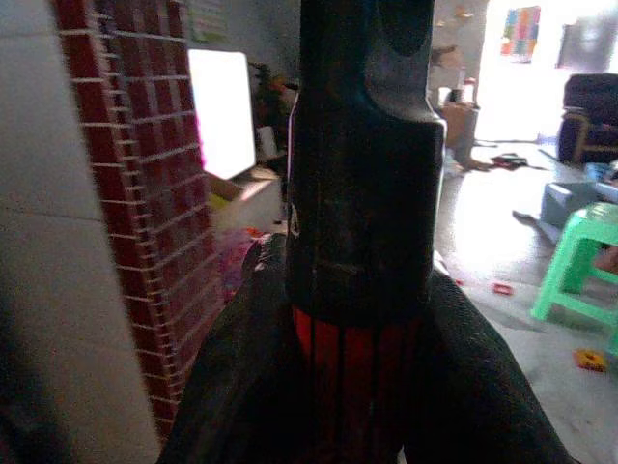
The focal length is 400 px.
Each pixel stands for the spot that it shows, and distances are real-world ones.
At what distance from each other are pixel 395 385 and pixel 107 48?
48.4cm

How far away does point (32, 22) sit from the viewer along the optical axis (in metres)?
0.42

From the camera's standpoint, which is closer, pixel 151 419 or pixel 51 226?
pixel 51 226

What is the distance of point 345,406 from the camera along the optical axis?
62 millimetres

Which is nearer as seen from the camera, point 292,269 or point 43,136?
point 292,269

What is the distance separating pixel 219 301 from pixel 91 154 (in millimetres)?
365

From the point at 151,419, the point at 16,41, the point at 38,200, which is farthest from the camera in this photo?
the point at 151,419

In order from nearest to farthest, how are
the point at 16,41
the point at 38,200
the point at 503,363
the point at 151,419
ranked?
1. the point at 503,363
2. the point at 16,41
3. the point at 38,200
4. the point at 151,419

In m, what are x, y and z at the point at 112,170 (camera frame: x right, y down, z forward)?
(-0.235, -0.075, 0.469)

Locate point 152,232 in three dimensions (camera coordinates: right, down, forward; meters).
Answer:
(-0.212, -0.002, 0.528)

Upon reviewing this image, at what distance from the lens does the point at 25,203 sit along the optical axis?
550 millimetres

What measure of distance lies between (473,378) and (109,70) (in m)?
0.49

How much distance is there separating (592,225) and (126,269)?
136.1 cm

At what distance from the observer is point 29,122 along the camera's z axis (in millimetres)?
478

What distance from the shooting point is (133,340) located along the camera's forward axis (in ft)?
1.94

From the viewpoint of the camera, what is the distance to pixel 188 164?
0.60m

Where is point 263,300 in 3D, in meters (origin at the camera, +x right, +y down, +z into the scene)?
(-0.008, 0.011, 0.064)

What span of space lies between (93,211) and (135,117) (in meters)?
0.13

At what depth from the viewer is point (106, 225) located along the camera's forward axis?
1.668 feet

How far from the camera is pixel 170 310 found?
1.933 feet

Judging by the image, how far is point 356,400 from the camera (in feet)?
0.20

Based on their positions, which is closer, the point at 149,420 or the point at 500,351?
the point at 500,351

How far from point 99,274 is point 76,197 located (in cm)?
11.3
